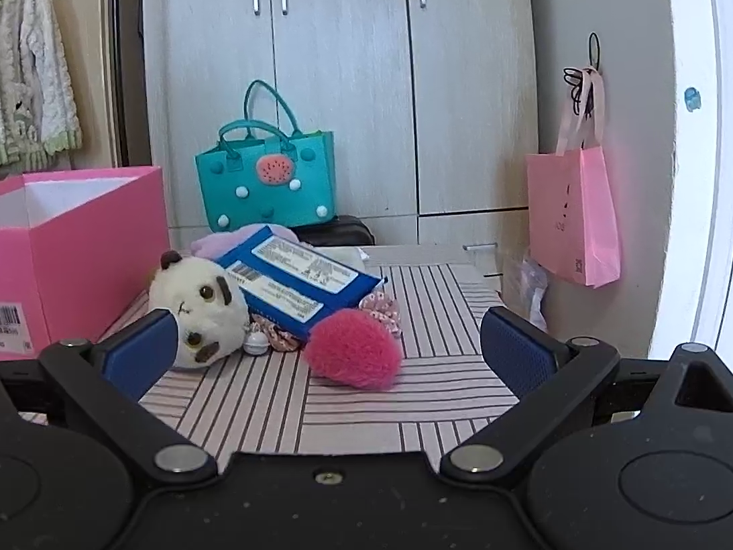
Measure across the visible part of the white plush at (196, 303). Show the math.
True size ≈ 7.8 cm
Edge pixels: (174, 251), (220, 357)
Size in pixels = √((220 - 174)² + (357 - 251)²) = 116 px
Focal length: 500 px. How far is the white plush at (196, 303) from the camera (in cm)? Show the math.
Depth = focal length · true size / size in pixels = 500 · 7.8 / 116 = 33.6 cm
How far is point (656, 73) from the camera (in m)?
0.664
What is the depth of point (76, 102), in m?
1.342
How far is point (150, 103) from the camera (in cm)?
124.8
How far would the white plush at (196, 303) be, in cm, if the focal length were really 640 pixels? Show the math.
Depth = focal length · true size / size in pixels = 640 · 7.8 / 116 = 43.0 cm
